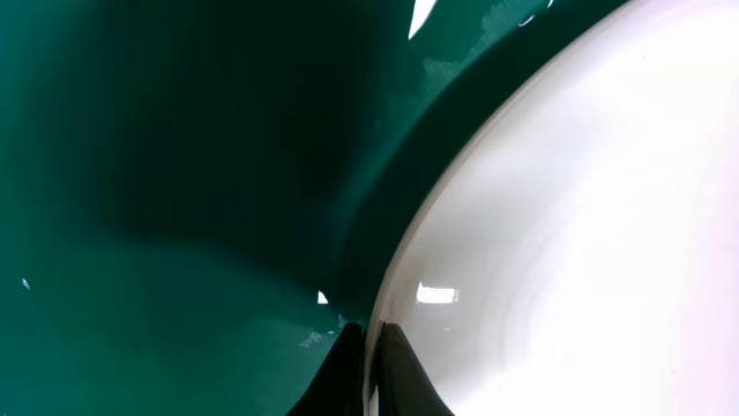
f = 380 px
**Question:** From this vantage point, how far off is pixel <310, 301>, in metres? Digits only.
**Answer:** 0.102

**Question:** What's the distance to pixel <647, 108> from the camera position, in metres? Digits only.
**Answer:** 0.091

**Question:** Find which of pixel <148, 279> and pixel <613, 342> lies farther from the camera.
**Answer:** pixel <613, 342>

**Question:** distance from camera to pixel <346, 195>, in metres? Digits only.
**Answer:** 0.093

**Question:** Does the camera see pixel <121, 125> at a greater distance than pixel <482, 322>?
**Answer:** nope

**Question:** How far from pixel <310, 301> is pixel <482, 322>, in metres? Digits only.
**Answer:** 0.050

